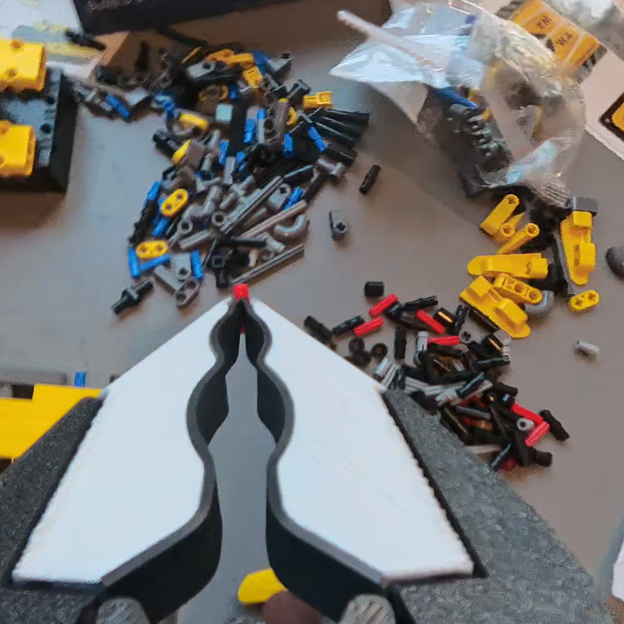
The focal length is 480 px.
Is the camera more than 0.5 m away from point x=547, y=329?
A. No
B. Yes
A.

